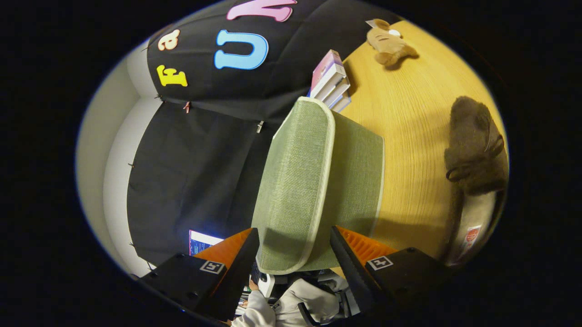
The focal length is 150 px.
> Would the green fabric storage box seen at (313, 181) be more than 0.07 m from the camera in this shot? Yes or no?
yes
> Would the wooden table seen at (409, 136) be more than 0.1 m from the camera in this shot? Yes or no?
yes
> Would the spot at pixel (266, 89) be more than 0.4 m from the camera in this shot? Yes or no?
yes
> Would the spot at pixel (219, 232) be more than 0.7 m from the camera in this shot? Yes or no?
yes
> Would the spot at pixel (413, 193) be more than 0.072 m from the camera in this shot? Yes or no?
yes
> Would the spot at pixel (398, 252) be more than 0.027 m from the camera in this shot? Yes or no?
yes
